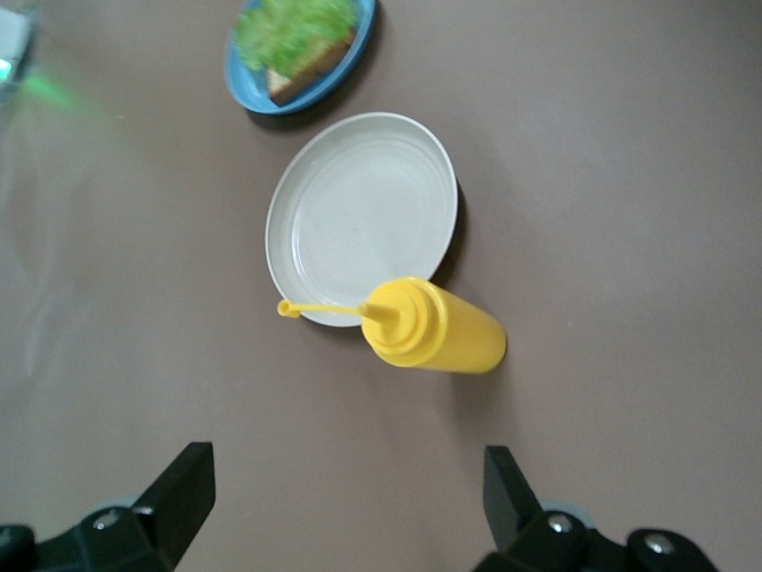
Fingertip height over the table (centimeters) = 20
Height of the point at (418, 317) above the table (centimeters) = 15
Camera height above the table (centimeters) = 35
